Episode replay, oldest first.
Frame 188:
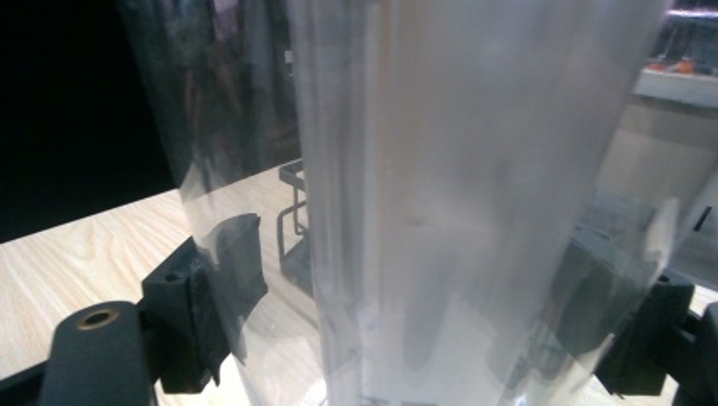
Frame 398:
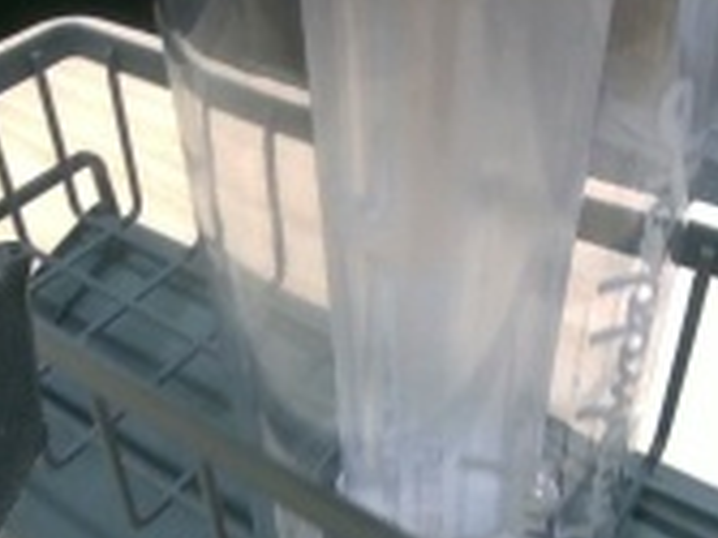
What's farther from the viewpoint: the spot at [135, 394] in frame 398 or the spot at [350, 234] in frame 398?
The spot at [135, 394] in frame 398 is farther.
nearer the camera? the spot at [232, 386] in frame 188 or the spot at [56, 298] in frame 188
It looks like the spot at [232, 386] in frame 188 is nearer.
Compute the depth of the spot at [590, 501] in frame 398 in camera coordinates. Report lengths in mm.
Maybe 140mm.
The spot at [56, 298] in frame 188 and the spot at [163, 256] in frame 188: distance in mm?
approx 83mm
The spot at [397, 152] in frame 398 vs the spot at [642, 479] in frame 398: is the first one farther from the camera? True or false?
False
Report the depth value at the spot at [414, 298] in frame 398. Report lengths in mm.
Maybe 113mm.
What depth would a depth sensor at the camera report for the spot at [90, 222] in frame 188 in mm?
Close to 386mm.
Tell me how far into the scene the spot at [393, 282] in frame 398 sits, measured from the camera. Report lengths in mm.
About 113mm from the camera.
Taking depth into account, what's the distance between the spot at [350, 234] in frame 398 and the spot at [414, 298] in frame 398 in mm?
Straight line: 11mm.
